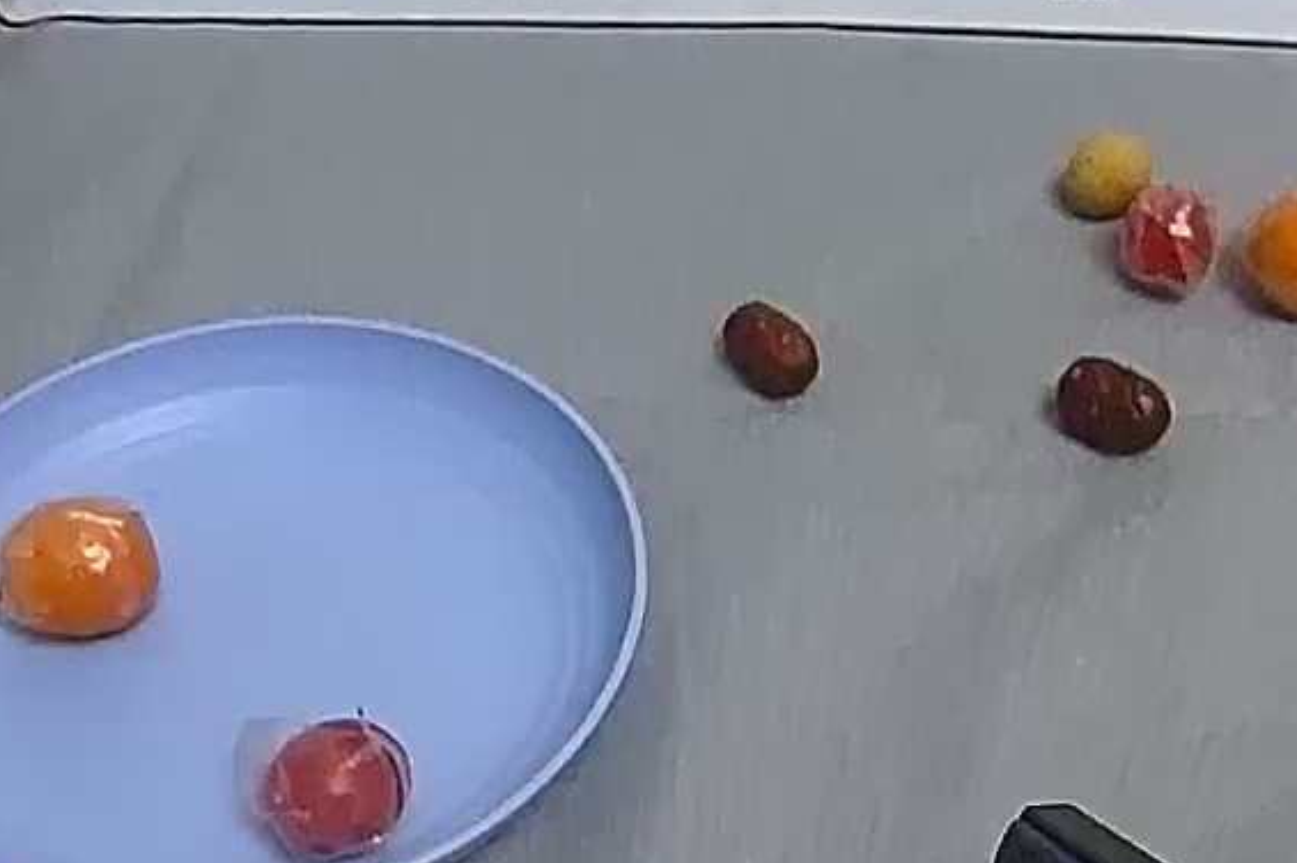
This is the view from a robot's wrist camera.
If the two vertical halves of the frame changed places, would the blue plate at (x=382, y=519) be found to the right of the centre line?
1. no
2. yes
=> 2
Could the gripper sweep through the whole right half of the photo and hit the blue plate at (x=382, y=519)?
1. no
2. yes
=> 1
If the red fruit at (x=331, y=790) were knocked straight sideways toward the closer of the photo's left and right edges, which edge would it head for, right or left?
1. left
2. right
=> 1
